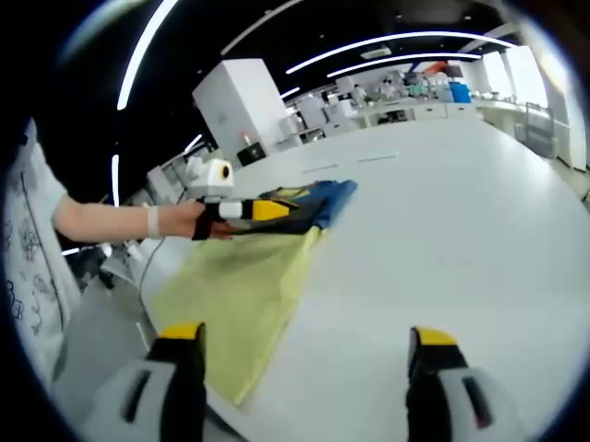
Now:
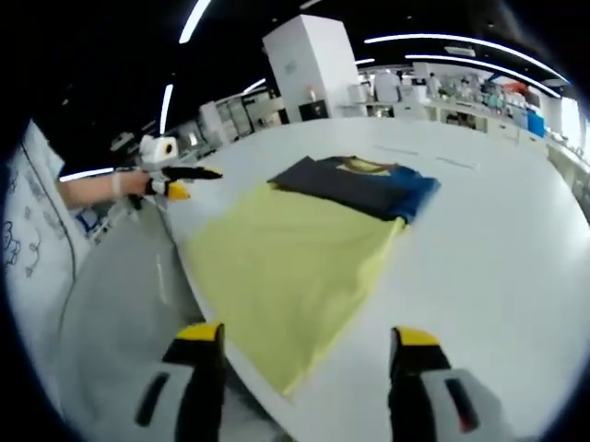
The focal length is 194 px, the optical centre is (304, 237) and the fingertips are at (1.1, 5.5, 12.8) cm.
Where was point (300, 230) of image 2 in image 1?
[234, 265]
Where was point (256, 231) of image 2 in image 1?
[201, 277]
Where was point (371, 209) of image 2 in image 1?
[291, 228]
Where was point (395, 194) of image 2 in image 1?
[313, 208]
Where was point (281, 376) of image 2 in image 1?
[232, 388]
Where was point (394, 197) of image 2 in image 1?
[311, 211]
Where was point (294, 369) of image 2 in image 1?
[242, 380]
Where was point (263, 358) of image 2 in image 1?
[216, 376]
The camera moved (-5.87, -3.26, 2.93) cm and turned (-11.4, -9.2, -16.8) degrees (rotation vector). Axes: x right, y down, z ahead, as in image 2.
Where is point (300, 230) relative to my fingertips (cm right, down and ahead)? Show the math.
Match in image 1: (234, 265)
Lens distortion: too large to triangulate
Depth ≈ 29.0 cm
Right of the camera = (x - centre x) * depth / focal length = (300 - 304) * 29.0 / 194 = -0.6 cm
Down from the camera = (y - centre y) * depth / focal length = (230 - 237) * 29.0 / 194 = -1.0 cm
From the fingertips = (right, down, depth) - fingertips = (-0.6, -1.0, 29.0) - (1.1, 5.5, 12.8) = (-1.7, -6.5, 16.2) cm
Would the fingertips close on that exact spot? no
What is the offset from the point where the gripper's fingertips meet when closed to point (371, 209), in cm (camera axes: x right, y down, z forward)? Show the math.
Match in image 1: (291, 228)
Lens distortion: too large to triangulate
Depth ≈ 27.5 cm
Right of the camera ≈ 10.0 cm
Down from the camera ≈ -4.2 cm
From the fingertips = (right, down, depth) - fingertips = (10.0, -4.2, 27.5) - (1.1, 5.5, 12.8) = (8.9, -9.7, 14.7) cm
Would the fingertips close on that exact spot? no
